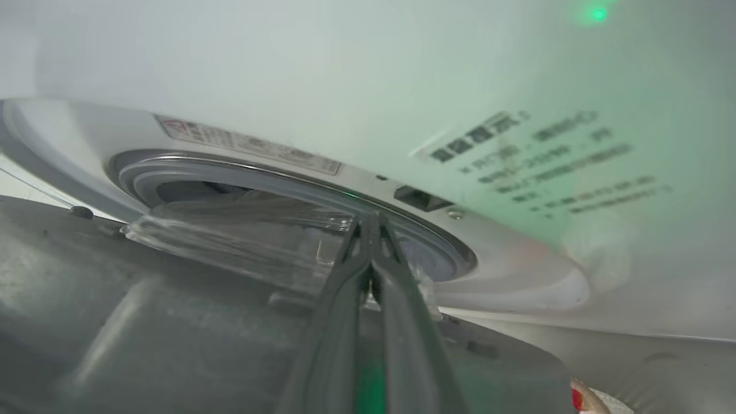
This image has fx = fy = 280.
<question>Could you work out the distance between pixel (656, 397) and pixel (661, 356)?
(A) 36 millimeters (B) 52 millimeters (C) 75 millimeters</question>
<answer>B</answer>
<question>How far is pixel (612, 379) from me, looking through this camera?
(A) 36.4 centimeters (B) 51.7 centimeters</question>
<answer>A</answer>
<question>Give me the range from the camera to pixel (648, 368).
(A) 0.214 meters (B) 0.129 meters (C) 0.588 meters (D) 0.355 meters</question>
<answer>D</answer>
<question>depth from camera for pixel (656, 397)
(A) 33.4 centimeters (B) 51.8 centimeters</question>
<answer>A</answer>
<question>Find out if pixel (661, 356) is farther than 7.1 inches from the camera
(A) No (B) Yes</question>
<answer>B</answer>
